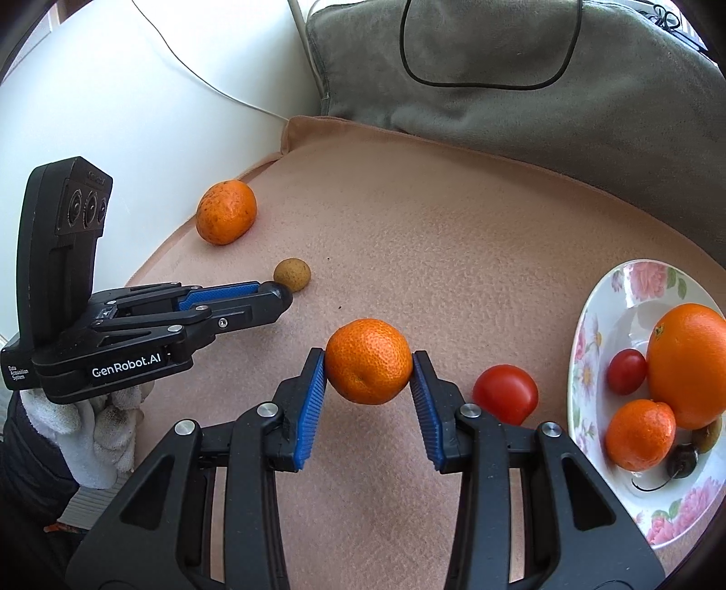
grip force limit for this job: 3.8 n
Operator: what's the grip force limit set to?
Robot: 3.8 n
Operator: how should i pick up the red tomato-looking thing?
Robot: grip it gently around its sides so the skin doesn't split or get squashed.
Operator: How wide is the round mandarin located at x=369, y=361, so I know how far to open the claw in inches?
Robot: 1.4 in
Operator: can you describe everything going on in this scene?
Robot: a black gripper with blue pads is holding up an orange citrus fruit over a tan, leathery-looking surface. a floral plate on the right holds more fruit, and a few other round items sit out on the surface. on the left there's another black gripper device with a light-coloured glove behind it, and a grey cushion-like thing is at the back.
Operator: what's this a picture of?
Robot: it's a gripper's view of round fruits and a flowery plate on a tan surface, with a second gripper on the left.
